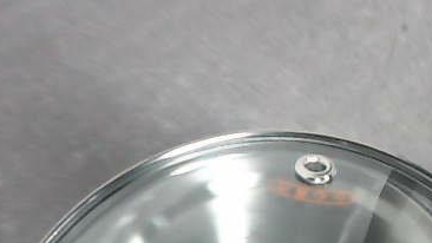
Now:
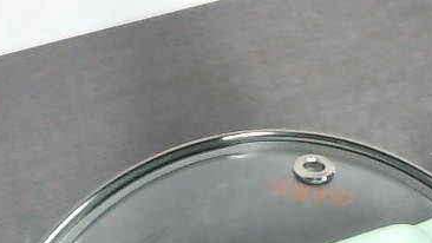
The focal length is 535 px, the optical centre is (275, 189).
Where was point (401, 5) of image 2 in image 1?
[15, 44]
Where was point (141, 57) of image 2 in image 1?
out of view
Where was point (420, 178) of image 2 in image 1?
moved
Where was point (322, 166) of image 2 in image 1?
moved
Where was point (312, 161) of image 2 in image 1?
moved
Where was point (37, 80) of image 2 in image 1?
out of view
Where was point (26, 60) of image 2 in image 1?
out of view
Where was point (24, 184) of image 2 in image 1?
out of view
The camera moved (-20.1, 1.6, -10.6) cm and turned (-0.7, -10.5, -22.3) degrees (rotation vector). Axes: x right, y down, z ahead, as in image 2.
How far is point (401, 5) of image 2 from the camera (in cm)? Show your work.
In image 1: (15, 44)
Lens distortion: small
Without the rotation = (15, 44) rotated by (0.7, 10.5, 22.3) degrees = (194, -19)
Disparity in x = 194 - 401 = -207 px
Pixels from centre = 194 - 275 = -81 px
Depth = (focal length * move right - pixels from centre * move ahead) / disparity = (535 * (-20.1) - (-81) * (-10.6)) / (-207) = (-10753.5 - 858.6) / (-207) = -11612.1 / (-207) = 56.1 cm
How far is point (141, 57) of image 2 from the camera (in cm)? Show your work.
In image 1: out of view, so can't triangulate
Estimated depth ≈ 53.0 cm
